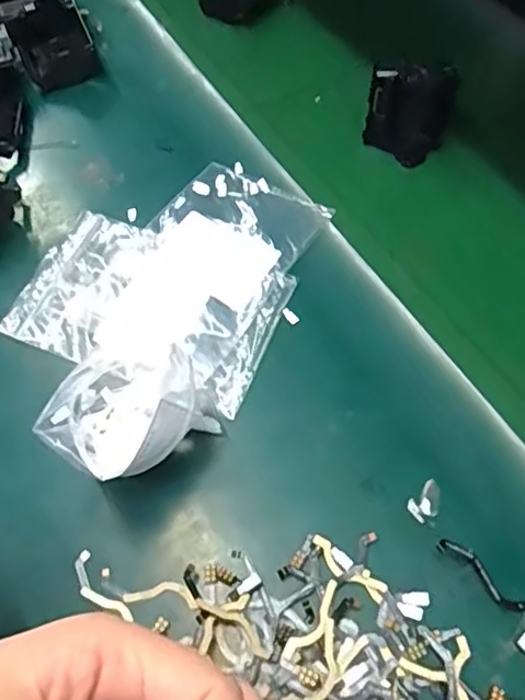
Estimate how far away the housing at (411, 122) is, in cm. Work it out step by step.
Opposite edges: (411, 64), (411, 168)
Actual size ≈ 7.1 cm
Apparent size = 168 − 64 = 104 px
Focal length ≈ 640 px
Depth = focal length × actual size ÷ apparent size = 640 × 7.1 ÷ 104 = 43.7 cm
